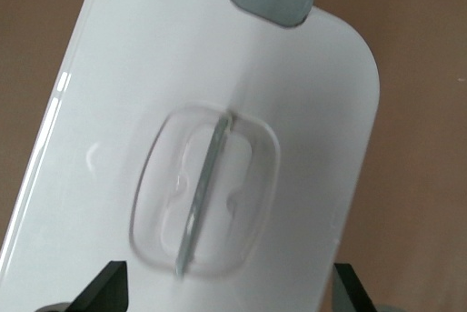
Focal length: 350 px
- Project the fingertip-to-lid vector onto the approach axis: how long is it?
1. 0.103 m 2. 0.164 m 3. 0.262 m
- 1
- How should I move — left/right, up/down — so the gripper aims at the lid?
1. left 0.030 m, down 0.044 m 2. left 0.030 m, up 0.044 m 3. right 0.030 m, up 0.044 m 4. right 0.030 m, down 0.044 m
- 2
